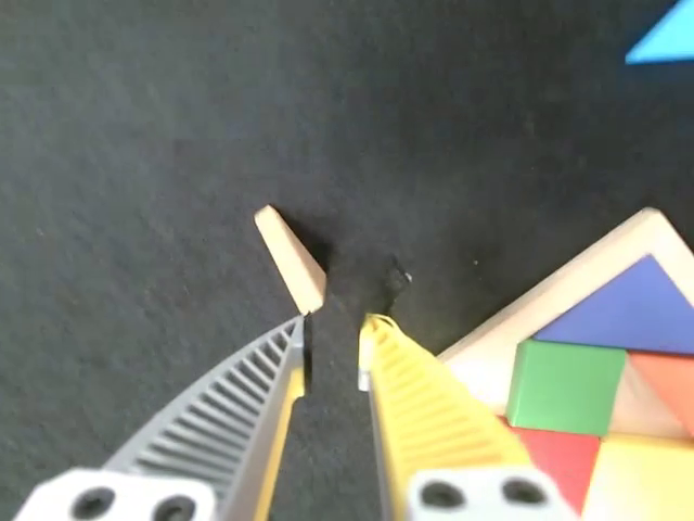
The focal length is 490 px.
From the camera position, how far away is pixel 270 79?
158 mm

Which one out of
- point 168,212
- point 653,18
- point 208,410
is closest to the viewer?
point 208,410

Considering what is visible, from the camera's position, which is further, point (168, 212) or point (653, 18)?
point (168, 212)

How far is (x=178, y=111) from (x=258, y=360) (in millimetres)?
97

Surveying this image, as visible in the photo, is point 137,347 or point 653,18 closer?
point 653,18

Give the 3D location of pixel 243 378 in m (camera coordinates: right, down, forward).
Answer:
(-0.019, 0.025, 0.101)

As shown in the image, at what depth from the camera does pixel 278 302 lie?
0.586 feet

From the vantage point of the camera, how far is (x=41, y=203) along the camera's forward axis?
18.5cm

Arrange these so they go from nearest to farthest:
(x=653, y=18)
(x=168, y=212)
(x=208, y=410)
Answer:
(x=208, y=410) < (x=653, y=18) < (x=168, y=212)

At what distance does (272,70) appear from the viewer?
15.7 centimetres

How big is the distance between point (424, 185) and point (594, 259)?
0.200 ft

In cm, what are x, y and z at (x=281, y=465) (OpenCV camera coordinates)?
(-2.1, 8.3, 19.6)

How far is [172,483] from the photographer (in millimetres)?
72

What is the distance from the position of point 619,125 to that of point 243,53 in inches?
4.69

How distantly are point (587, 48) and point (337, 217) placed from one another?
0.091 m

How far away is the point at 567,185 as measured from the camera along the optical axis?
159 millimetres

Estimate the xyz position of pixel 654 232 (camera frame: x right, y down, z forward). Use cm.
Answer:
(10.2, -0.7, 15.8)

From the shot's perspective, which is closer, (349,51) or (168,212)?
(349,51)

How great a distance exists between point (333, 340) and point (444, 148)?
0.254 ft

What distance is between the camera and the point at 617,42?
146 mm

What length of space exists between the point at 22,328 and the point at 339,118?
0.153 meters

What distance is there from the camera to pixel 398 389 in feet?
0.334

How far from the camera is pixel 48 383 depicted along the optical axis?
0.205m
